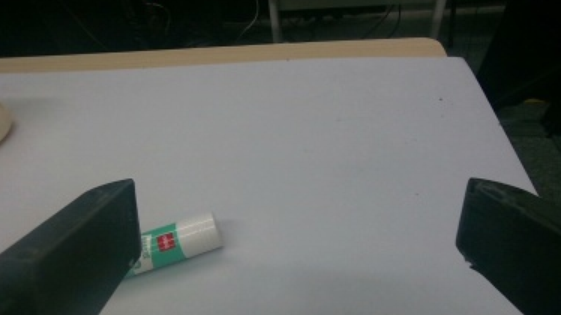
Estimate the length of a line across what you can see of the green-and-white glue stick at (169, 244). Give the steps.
Actual span ≈ 2.4 cm
Edges: (163, 226), (175, 262)
Apparent span = √((175 − 163)² + (262 − 226)²) = 38 px
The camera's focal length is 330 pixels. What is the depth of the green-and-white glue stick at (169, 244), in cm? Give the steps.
Depth = focal length × actual span / apparent span = 330 × 2.4 / 38 = 20.8 cm
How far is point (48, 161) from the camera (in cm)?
32.0
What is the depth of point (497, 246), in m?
0.072
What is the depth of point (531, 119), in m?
1.198
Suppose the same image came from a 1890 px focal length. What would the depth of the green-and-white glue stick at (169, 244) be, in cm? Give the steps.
Depth = focal length × actual span / apparent span = 1890 × 2.4 / 38 = 119.4 cm
